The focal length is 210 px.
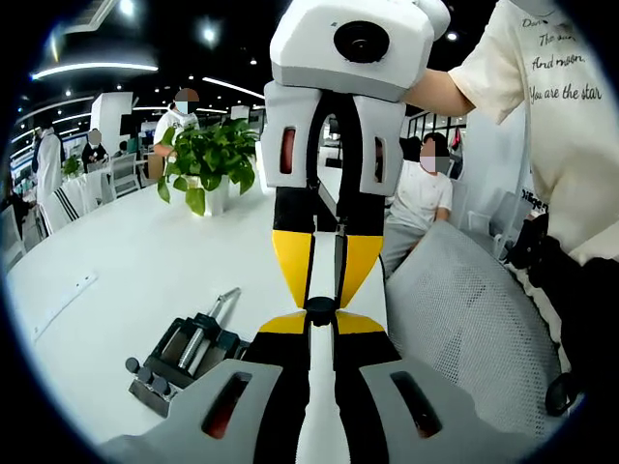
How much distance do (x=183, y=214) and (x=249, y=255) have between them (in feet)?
1.144

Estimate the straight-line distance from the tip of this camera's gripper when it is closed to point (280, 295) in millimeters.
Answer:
227

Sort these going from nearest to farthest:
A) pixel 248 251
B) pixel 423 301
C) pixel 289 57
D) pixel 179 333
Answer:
pixel 289 57 → pixel 179 333 → pixel 423 301 → pixel 248 251

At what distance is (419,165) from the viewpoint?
1238mm

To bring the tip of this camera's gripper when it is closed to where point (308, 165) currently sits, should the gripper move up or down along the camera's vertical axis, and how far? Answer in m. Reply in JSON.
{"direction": "up", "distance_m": 0.090}

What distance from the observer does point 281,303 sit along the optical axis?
0.310 metres

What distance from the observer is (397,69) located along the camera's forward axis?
0.228 feet

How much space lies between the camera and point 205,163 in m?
0.487

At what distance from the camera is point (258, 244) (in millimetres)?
468

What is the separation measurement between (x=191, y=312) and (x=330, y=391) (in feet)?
0.750

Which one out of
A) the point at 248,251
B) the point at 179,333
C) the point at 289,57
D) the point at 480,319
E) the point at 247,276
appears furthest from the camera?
the point at 248,251

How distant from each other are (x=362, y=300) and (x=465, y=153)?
8.338ft

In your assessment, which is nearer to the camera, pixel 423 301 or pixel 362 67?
pixel 362 67

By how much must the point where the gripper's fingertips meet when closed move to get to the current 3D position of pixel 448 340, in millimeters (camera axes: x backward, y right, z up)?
(-67, 157, -82)

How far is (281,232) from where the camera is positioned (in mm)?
102

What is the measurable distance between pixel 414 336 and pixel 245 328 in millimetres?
239

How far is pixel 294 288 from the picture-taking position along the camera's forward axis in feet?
0.351

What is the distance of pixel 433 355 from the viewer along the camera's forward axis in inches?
7.39

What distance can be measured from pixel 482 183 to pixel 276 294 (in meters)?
2.247

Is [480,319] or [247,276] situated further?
[247,276]

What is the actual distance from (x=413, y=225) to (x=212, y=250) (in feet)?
3.655

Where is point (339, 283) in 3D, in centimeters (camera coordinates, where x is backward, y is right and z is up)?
(-11.1, 1.3, -3.2)

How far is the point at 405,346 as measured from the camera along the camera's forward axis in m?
0.235

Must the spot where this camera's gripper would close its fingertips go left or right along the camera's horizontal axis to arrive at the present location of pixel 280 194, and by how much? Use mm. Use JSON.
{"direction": "left", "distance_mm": 22}

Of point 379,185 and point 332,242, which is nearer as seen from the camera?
point 379,185

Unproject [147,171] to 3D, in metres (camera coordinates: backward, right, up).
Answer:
(-2.830, -3.251, 1.045)

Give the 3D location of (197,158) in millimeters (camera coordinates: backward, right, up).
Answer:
(-474, -328, 187)
